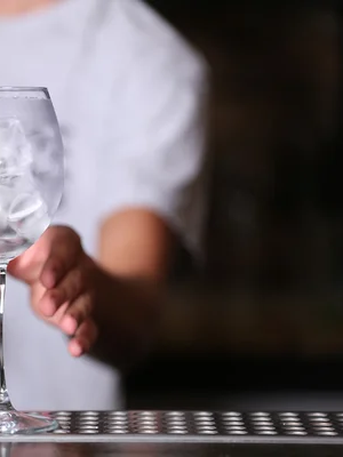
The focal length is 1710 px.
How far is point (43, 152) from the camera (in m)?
1.061
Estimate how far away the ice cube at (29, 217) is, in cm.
106.4
